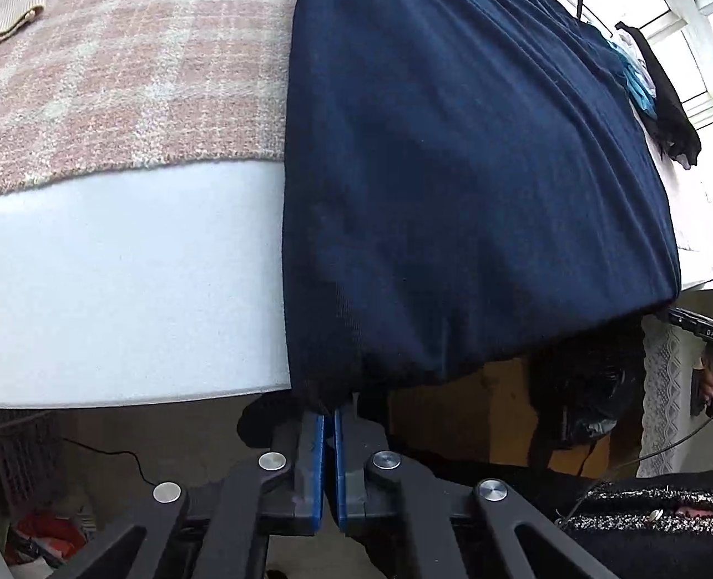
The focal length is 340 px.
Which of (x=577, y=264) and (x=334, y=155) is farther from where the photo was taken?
(x=577, y=264)

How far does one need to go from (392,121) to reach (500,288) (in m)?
0.086

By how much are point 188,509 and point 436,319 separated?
10.4 centimetres

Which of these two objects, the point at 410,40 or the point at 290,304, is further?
the point at 410,40

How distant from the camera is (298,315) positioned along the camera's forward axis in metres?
0.114

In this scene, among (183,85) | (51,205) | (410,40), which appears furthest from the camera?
(410,40)

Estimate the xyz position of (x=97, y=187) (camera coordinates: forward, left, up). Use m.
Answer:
(0.103, 0.102, 0.042)

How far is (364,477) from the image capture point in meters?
0.074

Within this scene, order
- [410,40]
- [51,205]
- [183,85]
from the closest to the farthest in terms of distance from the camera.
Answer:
[51,205] → [183,85] → [410,40]

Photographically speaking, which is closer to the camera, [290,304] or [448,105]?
[290,304]

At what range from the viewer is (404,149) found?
0.136 meters

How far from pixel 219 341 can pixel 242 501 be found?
0.068 metres

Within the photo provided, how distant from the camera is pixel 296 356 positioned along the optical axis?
112mm

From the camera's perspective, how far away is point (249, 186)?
129 millimetres

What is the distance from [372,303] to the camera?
0.383 ft

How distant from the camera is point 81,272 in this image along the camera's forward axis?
0.319ft

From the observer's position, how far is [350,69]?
0.138 meters

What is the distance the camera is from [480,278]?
137 millimetres

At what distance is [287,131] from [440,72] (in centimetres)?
9.3

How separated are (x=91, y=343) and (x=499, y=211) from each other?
18.0 centimetres

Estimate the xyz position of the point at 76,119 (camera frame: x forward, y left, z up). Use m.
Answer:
(0.100, 0.124, 0.079)

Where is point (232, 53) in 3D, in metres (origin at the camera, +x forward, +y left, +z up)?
(0.135, 0.061, 0.121)
